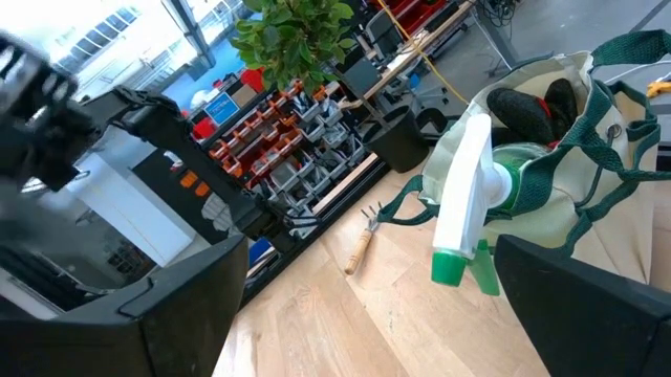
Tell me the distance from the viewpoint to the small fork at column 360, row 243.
Roughly 22.4 in from the viewpoint.

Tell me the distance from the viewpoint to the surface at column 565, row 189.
Roughly 8.1 in from the viewpoint.

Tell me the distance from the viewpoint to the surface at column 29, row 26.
Roughly 119.3 in from the viewpoint.

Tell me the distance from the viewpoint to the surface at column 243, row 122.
Roughly 89.8 in from the viewpoint.

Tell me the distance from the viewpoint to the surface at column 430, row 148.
Roughly 27.4 in from the viewpoint.

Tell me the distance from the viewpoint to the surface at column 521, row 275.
Roughly 3.6 in from the viewpoint.

